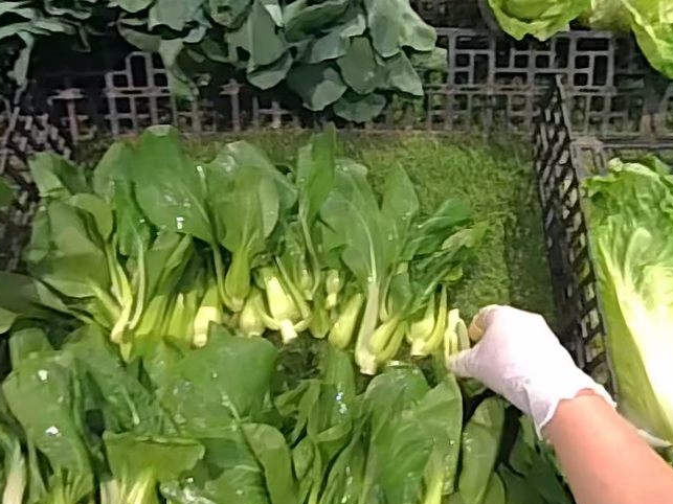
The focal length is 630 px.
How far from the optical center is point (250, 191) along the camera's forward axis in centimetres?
52.3

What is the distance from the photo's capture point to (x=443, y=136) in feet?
2.196

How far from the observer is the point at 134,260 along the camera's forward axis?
1.772ft

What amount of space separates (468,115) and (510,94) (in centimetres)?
5.0

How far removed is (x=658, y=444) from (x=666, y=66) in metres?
0.365

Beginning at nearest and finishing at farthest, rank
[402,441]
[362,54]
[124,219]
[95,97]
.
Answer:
1. [402,441]
2. [124,219]
3. [362,54]
4. [95,97]

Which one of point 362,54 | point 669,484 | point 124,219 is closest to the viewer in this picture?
point 669,484

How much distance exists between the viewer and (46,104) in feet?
2.196

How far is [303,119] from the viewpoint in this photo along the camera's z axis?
2.245 feet

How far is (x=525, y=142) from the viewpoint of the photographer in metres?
0.660

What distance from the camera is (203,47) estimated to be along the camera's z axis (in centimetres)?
57.7

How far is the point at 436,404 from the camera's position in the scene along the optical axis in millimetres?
478

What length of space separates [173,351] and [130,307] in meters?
0.063

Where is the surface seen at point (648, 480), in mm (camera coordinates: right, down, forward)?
(175, 129, 343)

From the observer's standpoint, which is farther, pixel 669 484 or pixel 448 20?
pixel 448 20

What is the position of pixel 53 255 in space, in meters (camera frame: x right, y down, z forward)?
(-0.230, 0.003, 0.526)

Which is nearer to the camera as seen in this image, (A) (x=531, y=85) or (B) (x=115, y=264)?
(B) (x=115, y=264)

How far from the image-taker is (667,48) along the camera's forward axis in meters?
0.602

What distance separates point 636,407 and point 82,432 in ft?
1.355

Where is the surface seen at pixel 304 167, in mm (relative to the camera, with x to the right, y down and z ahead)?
(-30, -78, 582)

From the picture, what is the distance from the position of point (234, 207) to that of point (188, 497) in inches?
8.68

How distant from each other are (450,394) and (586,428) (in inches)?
4.71

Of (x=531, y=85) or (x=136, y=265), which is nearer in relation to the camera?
(x=136, y=265)
